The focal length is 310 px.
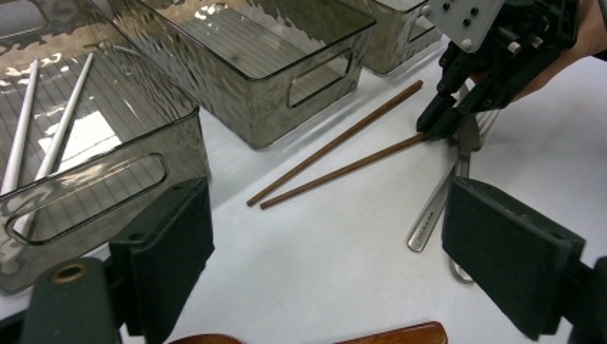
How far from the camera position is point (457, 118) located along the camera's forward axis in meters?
0.28

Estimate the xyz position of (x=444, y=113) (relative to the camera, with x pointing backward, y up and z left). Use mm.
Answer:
(-283, 53, -131)

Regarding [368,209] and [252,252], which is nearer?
[252,252]

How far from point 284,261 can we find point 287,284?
16 mm

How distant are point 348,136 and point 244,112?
0.10 metres

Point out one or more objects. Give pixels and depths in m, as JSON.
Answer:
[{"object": "steel fork", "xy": [437, 205], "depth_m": 0.257}]

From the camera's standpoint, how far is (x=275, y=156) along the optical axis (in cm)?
27.7

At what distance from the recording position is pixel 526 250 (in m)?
0.07

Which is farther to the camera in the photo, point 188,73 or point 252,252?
point 188,73

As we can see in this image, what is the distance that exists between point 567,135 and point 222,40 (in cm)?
40.6

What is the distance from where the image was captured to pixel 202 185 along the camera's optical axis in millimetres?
90

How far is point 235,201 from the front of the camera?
0.24 metres

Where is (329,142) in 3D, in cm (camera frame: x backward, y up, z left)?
(-28.9, 2.7, -2.6)

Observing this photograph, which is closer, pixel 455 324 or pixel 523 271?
pixel 523 271

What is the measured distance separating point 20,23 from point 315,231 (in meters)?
0.36

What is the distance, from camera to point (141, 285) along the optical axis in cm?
6.3

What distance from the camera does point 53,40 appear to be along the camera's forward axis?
0.33 metres

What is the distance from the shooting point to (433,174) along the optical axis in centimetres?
28.0
